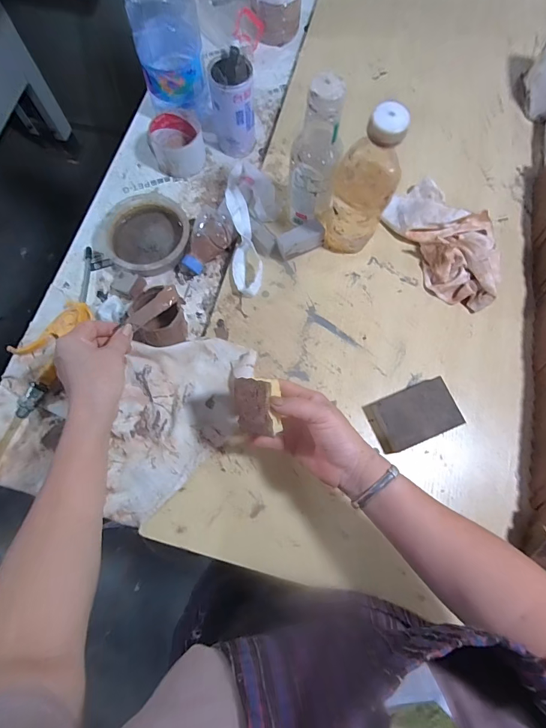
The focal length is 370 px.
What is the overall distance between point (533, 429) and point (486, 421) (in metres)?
0.06

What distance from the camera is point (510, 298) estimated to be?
554 millimetres

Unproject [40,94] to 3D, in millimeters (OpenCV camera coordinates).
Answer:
(-909, -1048, 1459)

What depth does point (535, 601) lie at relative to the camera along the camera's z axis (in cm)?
28.4

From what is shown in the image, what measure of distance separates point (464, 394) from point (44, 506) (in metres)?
0.52

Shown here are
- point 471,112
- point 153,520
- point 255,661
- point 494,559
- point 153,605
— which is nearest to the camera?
point 255,661

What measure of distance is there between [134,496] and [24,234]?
165.3cm

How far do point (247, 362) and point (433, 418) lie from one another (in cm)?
25.2

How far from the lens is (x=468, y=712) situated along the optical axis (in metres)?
0.21

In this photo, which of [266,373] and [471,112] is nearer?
[266,373]

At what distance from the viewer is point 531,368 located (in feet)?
1.69

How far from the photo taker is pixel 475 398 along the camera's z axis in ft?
1.68

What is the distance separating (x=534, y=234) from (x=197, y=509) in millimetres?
650

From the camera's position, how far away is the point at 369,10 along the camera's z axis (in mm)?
728

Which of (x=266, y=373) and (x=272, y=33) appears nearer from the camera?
(x=266, y=373)

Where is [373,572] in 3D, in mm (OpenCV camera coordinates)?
(122, 255, 438)

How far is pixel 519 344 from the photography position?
53.5 cm

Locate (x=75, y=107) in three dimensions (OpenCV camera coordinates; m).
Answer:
(-0.892, -1.149, 1.682)

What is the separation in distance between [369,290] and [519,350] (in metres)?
0.23

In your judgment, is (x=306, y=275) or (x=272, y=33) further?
(x=272, y=33)

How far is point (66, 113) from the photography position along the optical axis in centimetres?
169.0

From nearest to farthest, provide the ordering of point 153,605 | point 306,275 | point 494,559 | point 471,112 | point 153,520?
point 494,559
point 153,520
point 306,275
point 471,112
point 153,605

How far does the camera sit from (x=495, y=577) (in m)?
0.30
